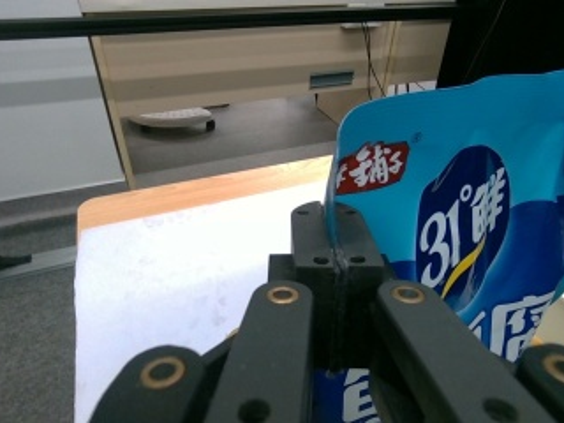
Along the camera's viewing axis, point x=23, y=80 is 119 cm out.
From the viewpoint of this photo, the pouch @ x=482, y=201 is 16 cm away.
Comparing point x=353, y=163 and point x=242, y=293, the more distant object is point x=242, y=293.
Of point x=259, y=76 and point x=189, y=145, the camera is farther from point x=189, y=145.
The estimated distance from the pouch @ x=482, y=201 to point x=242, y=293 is 26 cm.
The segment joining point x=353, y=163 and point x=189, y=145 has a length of 186 cm.
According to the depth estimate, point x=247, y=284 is 39 cm from the camera.
